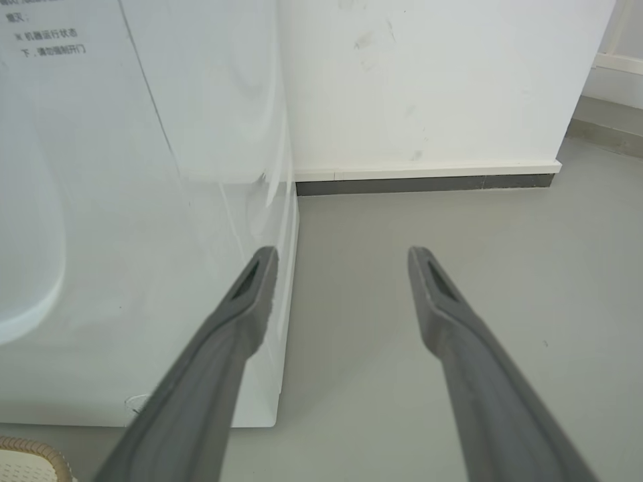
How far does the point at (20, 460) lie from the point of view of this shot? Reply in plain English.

In this image, the depth of the point at (20, 460) is roughly 34.6 cm.

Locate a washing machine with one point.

(112, 234)

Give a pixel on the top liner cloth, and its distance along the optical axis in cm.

This photo doesn't show any top liner cloth.

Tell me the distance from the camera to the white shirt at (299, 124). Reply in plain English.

I don't see a white shirt.

